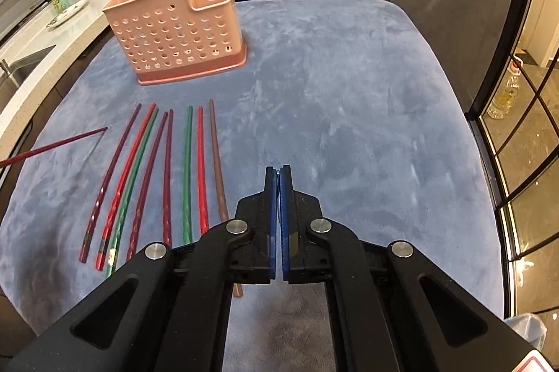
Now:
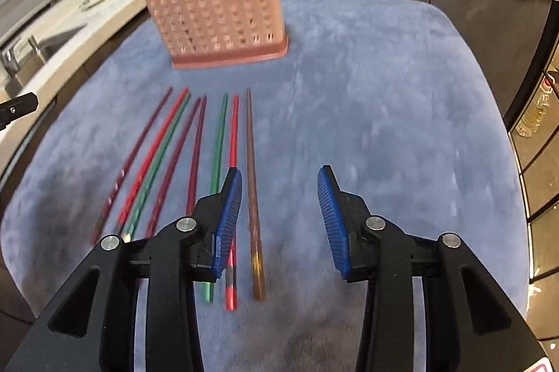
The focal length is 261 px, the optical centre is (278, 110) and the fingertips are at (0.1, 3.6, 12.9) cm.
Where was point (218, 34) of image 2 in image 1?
[179, 49]
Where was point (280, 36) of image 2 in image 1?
[238, 46]
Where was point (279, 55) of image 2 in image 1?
[238, 64]
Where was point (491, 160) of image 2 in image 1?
[451, 148]
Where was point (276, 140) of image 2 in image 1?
[240, 147]
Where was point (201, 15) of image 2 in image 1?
[162, 32]
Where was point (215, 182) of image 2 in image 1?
[187, 192]
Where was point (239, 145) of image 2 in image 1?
[206, 155]
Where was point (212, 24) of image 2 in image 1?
[173, 40]
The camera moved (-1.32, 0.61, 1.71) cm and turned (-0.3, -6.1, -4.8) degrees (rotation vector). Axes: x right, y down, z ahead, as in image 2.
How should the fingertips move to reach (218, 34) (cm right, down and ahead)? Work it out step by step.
Same point in image 1: (179, 49)
Lens distortion: small
Without the rotation = (179, 49) rotated by (0.3, 6.1, 4.8) degrees = (215, 43)
Shift in y = 43 - 34 = 9 px, too small to triangulate
Depth ~ 33.7 cm
Right of the camera ~ -8.2 cm
Down from the camera ~ -10.4 cm
From the fingertips = (right, down, depth) - fingertips = (-8.2, -10.4, 33.7) - (0.1, 3.6, 12.9) = (-8.3, -14.0, 20.8) cm
If I closed now, would that point be between the fingertips? no
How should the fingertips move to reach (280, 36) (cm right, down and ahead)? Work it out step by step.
Same point in image 1: (238, 46)
Lens distortion: small
Without the rotation = (238, 46) rotated by (0.3, 6.1, 4.8) degrees = (272, 43)
Shift in x = 272 - 280 = -8 px, too small to triangulate
Depth ~ 34.9 cm
Right of the camera ~ 0.2 cm
Down from the camera ~ -10.3 cm
From the fingertips = (right, down, depth) - fingertips = (0.2, -10.3, 34.9) - (0.1, 3.6, 12.9) = (0.1, -13.9, 22.0) cm
If I closed now, would that point be between the fingertips? no
